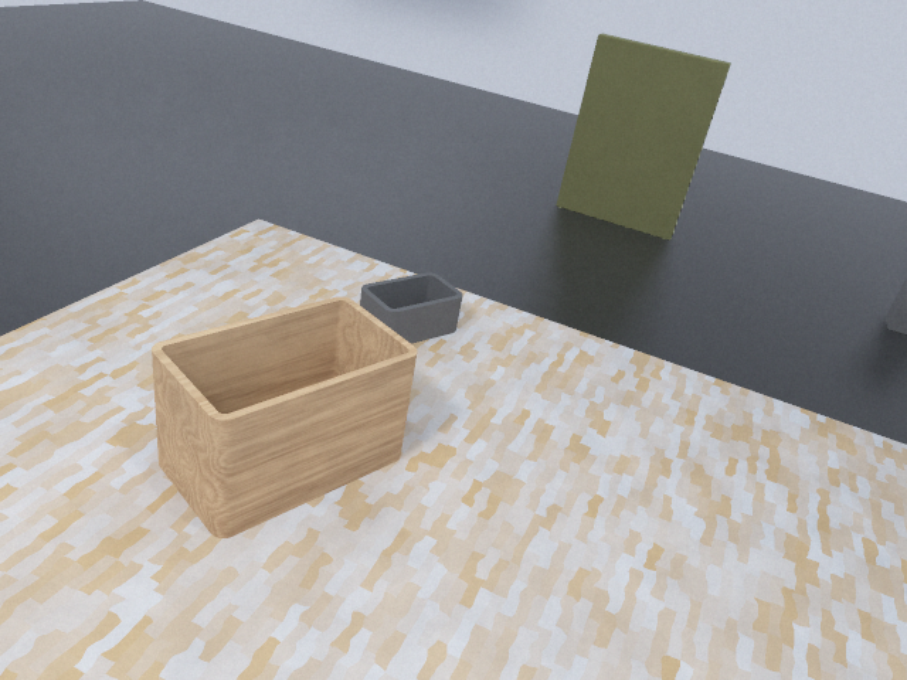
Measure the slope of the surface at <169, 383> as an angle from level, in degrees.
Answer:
~89°
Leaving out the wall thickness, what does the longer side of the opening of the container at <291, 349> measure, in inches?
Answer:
~7.3 inches
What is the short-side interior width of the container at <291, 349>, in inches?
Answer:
~4.2 inches
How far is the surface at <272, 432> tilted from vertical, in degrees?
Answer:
~0°
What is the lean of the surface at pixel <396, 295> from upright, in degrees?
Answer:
~0°
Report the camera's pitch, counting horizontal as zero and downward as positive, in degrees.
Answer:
~31°
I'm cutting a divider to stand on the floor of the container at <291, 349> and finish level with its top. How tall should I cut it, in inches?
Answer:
~4.6 inches
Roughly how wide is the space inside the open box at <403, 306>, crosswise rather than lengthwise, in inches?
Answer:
~2.3 inches
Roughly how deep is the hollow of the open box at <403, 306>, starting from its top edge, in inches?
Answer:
~1.8 inches
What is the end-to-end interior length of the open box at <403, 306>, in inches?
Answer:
~4.1 inches
